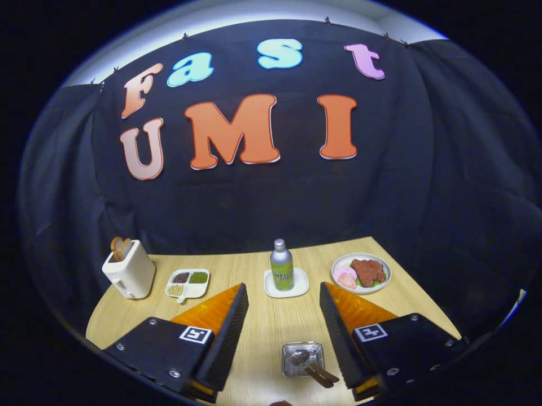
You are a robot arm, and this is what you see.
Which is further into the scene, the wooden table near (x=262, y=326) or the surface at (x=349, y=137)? the surface at (x=349, y=137)
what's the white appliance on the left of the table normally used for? It's a toaster, used for browning slices of bread.
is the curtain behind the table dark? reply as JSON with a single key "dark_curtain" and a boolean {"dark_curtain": true}
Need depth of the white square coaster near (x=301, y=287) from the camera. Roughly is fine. ~50 centimetres
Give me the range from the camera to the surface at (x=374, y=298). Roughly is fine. ~40 centimetres
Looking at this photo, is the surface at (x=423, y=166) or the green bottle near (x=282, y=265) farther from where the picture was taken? the surface at (x=423, y=166)
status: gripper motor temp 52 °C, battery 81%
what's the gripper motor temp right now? The gripper motor temperature is 52 °C.
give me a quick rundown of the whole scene A wooden table is set with a toaster, a divided dish, a bottle on a small white plate, a plate of food and a small metal tray with utensils. Two gripper fingers with orange inner parts reach in from the bottom. Behind the table hangs a dark curtain with big colourful letters on it.
